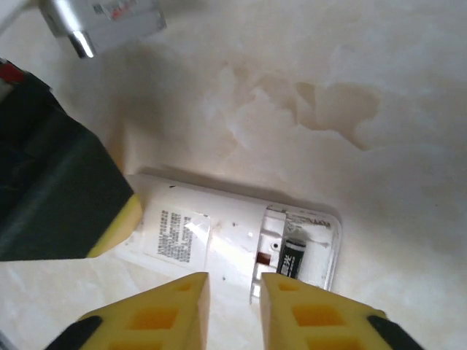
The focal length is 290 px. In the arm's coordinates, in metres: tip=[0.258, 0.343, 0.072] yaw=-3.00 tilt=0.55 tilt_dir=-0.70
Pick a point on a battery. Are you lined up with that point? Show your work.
Battery: pixel (293, 256)
Going straight down, the gripper lands at: (273, 245)
Gap right in the picture ≈ 0.009 m
Gap up in the picture ≈ -0.004 m
Picture right, in the arm's axes = (cos(yaw), sin(yaw)) = (cos(-3.00), sin(-3.00)) = (-0.990, -0.141)
Picture up, in the arm's axes = (-sin(yaw), cos(yaw)) = (0.141, -0.990)
Move = gap right × picture right + gap up × picture up = 0.009 × (-0.990, -0.141) + (-0.004) × (0.141, -0.990) = (-0.009, 0.003) m
Goal = tip + move = (0.258, 0.343) + (-0.009, 0.003) = (0.249, 0.346) m
Distance to move = √((-0.009)² + 0.003²) = 0.009 m
Lined up (within 0.02 m)? 0.009 < 0.02, so yes
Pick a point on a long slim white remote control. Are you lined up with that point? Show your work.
Long slim white remote control: pixel (208, 232)
Going straight down, the gripper lands at: (273, 245)
Gap right in the picture ≈ -0.034 m
Gap up in the picture ≈ 0.005 m
Picture right, in the arm's axes = (cos(yaw), sin(yaw)) = (cos(-3.00), sin(-3.00)) = (-0.990, -0.141)
Picture up, in the arm's axes = (-sin(yaw), cos(yaw)) = (0.141, -0.990)
Move = gap right × picture right + gap up × picture up = -0.034 × (-0.990, -0.141) + 0.005 × (0.141, -0.990) = (0.034, 0.000) m
Goal = tip + move = (0.258, 0.343) + (0.034, 0.000) = (0.292, 0.343) m
Distance to move = √(0.034² + 0.000²) = 0.034 m
Lined up (within 0.02 m)? 0.034 ≥ 0.02, so no
